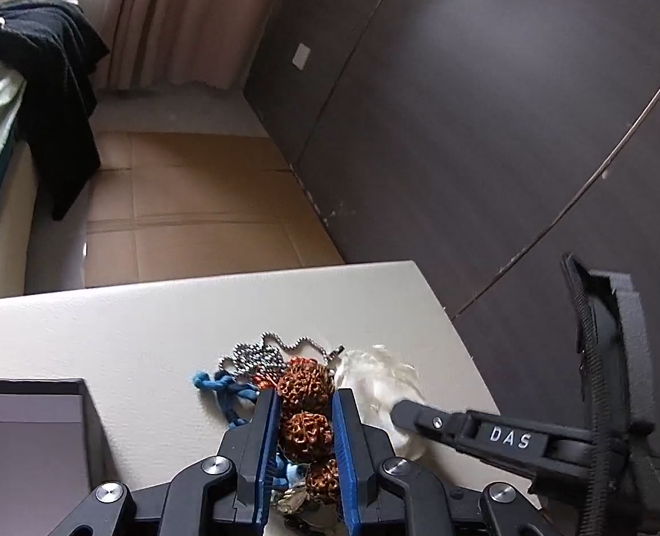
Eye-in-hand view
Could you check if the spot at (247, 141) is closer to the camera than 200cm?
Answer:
Yes
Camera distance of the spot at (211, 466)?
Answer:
7.2cm
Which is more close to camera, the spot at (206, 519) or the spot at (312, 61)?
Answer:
The spot at (206, 519)
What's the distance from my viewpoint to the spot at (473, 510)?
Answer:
6.3cm
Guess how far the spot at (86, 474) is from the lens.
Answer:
8.6cm
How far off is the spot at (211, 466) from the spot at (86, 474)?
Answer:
6.4cm
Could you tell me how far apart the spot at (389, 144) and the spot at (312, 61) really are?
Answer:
50.7cm
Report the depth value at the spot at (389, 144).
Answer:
83.2cm
